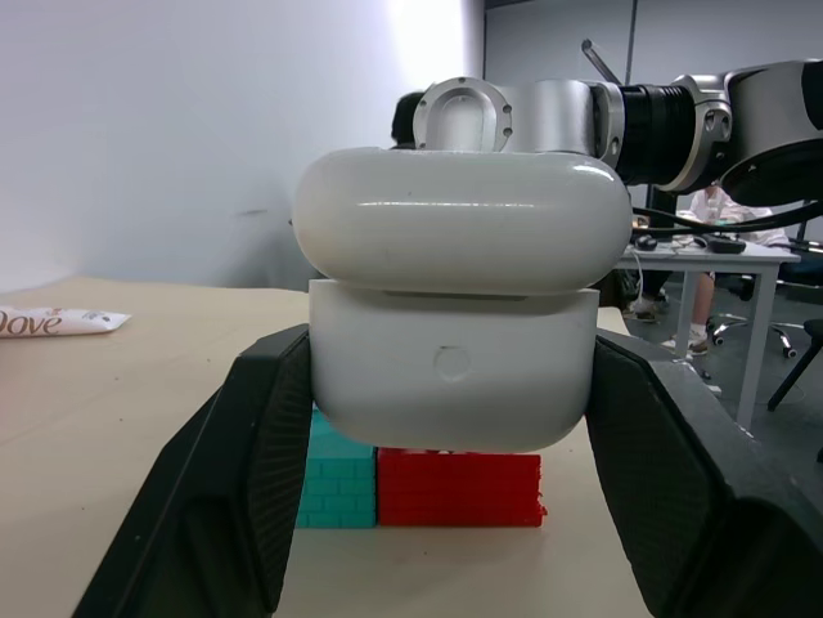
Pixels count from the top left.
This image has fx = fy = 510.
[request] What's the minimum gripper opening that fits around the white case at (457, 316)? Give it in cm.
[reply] Approximately 2.7 centimetres.
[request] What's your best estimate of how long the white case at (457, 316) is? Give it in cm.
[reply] Estimated 4.9 centimetres.
